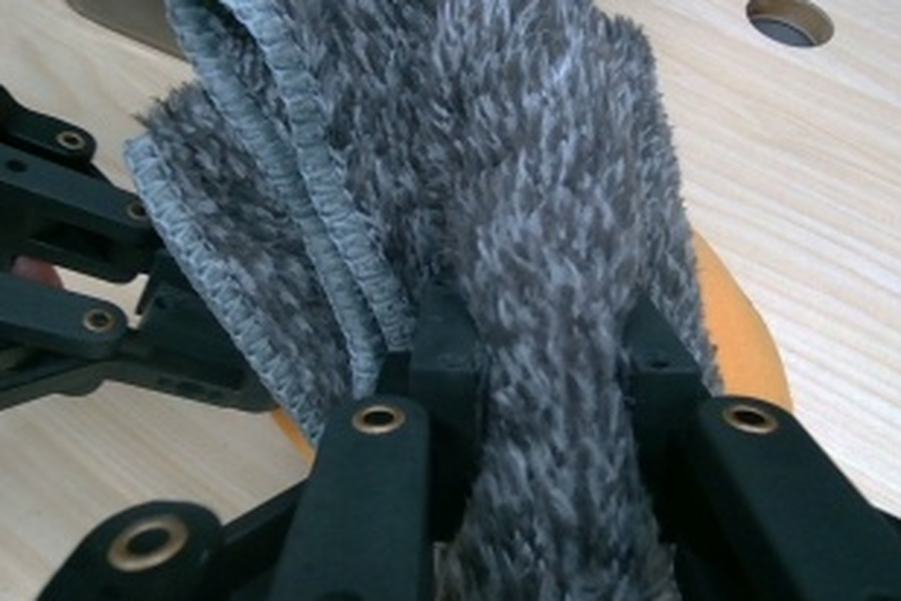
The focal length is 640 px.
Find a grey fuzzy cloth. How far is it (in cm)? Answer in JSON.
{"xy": [415, 132], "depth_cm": 9.8}
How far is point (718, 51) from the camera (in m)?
0.340
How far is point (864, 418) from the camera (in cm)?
23.3
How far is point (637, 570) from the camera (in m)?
0.071
